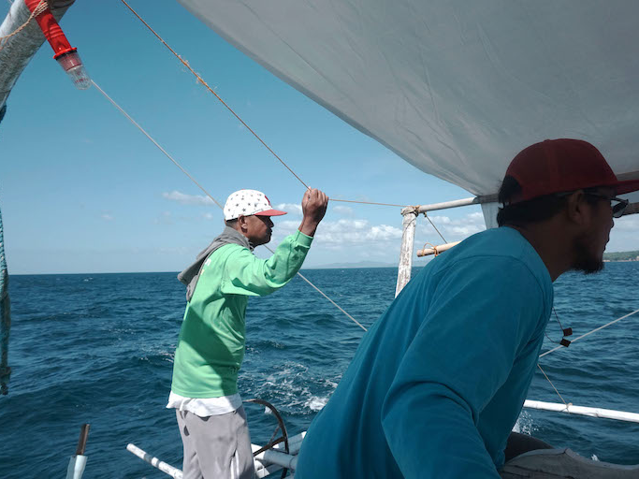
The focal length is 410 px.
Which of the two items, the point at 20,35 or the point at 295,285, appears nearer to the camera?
the point at 20,35

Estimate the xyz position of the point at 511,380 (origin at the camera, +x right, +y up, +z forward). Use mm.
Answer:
(389, -285, 809)

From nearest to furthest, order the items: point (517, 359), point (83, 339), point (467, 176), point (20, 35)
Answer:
point (517, 359) → point (20, 35) → point (467, 176) → point (83, 339)

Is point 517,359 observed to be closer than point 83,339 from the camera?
Yes

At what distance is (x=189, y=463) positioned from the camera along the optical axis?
2.20m

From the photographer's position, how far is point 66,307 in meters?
29.5

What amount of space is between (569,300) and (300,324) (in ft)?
55.4

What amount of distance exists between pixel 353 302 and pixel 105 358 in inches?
690

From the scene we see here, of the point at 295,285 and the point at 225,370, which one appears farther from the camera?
the point at 295,285

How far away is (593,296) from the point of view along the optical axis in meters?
26.6

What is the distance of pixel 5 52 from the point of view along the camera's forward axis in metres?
1.49

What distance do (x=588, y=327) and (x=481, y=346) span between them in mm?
16589

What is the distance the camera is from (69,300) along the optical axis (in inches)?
1383

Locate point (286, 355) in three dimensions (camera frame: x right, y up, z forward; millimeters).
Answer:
(-967, -3442, 12127)

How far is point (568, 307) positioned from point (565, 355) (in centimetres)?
1197

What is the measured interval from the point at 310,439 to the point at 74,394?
10655 millimetres

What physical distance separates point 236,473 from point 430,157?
232 cm

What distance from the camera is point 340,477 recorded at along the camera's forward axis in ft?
2.67

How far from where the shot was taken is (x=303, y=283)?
203 ft

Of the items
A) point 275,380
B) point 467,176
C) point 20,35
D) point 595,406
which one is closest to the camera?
point 20,35

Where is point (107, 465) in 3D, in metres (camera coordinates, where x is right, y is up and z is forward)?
(-3.12, -3.33, 6.09)

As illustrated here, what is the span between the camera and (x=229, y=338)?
7.16ft

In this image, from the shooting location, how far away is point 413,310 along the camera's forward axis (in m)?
0.82
